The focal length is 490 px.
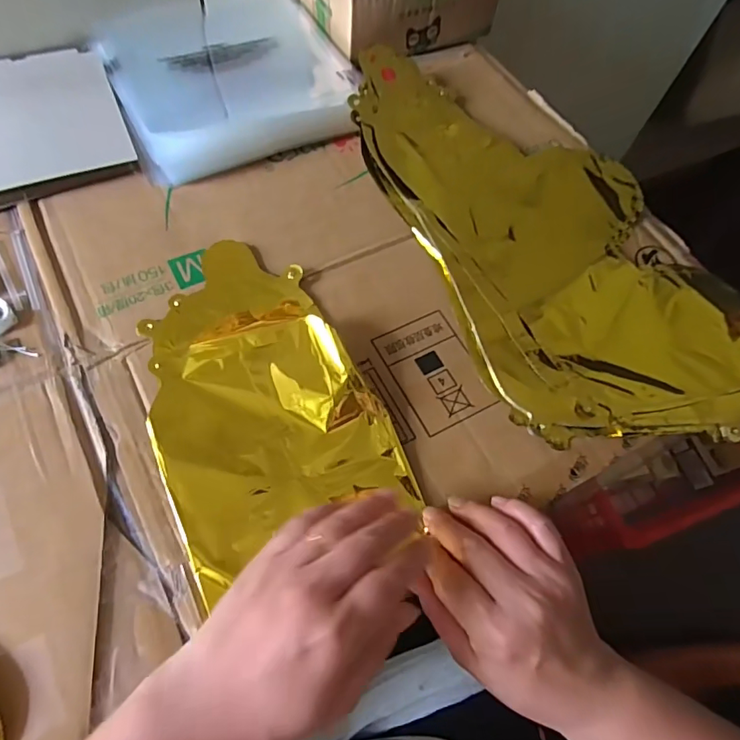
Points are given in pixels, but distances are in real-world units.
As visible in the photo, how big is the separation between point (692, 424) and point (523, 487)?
146 millimetres

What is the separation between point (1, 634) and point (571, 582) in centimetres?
33.2

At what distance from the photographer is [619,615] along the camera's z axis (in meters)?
1.362

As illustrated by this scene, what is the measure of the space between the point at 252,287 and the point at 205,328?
5.0 centimetres

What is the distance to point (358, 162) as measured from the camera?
0.477 meters

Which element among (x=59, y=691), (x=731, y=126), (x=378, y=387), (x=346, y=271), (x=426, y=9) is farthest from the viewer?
(x=731, y=126)

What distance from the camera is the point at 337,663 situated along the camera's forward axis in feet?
0.684

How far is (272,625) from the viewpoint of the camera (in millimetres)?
214

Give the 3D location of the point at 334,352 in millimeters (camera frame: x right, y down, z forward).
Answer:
(-26, -11, 349)

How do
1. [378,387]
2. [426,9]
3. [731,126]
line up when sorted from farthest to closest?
[731,126] → [426,9] → [378,387]

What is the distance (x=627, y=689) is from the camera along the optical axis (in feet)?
0.879

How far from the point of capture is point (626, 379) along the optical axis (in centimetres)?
39.0

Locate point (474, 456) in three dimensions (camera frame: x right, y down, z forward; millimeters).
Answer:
(76, 65, 355)

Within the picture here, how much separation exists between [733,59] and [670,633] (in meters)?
1.379

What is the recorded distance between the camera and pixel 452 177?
1.526 feet

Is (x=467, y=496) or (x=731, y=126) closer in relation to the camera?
(x=467, y=496)

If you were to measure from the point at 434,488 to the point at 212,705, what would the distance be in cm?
19.2

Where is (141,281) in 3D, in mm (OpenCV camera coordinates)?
(-187, -71, 394)

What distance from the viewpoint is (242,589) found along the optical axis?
9.22 inches

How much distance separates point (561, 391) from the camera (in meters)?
0.380

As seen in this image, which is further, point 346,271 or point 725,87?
point 725,87

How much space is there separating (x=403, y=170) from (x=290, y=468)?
0.964ft

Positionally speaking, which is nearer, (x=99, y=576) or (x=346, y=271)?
(x=99, y=576)
